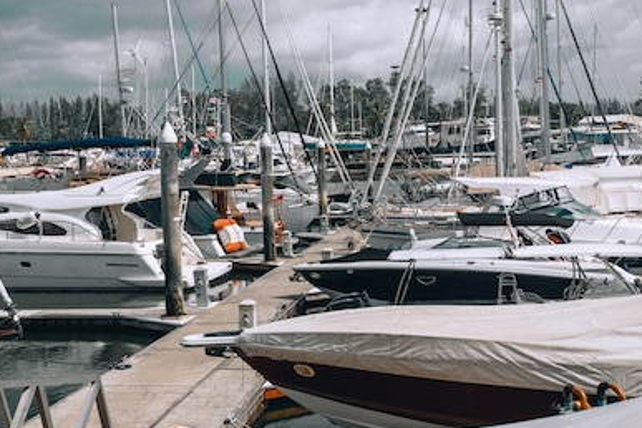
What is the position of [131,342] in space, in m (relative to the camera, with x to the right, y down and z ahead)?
(-3.74, 2.54, 15.44)

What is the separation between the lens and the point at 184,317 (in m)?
15.6

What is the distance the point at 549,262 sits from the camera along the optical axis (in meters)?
13.2

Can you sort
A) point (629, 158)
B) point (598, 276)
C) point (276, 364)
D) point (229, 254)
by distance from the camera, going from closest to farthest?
point (276, 364)
point (598, 276)
point (229, 254)
point (629, 158)

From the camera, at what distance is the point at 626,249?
38.5 feet

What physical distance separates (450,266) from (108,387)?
570cm

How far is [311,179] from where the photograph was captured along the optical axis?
5409 cm

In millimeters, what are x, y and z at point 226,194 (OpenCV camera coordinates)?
(-3311, -667, 27363)

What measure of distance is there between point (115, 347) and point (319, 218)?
16981mm

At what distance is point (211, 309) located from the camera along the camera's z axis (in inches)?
612

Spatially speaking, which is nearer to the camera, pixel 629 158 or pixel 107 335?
pixel 107 335

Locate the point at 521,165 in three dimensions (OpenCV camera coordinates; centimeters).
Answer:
(541, -133, 2171)

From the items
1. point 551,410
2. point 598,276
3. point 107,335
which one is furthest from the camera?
point 107,335

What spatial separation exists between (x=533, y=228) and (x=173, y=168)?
755 centimetres

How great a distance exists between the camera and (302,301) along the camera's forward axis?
50.9 feet

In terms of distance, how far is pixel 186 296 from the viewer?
19376 mm

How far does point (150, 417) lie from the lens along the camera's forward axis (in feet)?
28.9

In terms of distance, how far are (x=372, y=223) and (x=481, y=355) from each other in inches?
513

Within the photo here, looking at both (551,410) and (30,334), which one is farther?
(30,334)

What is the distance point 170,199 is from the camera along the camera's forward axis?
15.7 metres

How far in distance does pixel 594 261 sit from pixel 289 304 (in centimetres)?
550

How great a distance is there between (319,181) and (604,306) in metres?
27.2
